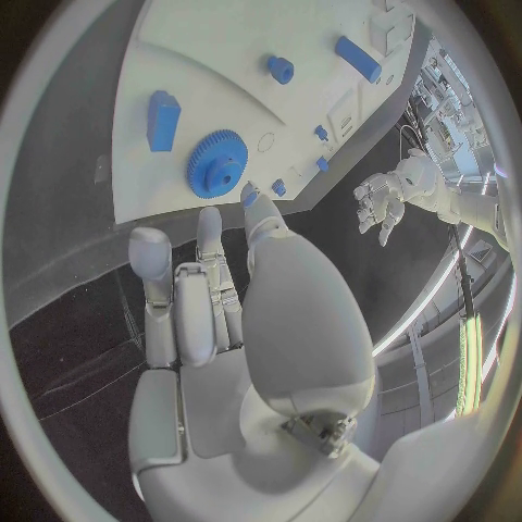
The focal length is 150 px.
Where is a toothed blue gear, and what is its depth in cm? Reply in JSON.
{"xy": [218, 162], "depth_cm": 10.9}
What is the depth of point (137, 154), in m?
0.072
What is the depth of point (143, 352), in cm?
47.2
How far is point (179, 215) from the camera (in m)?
0.164
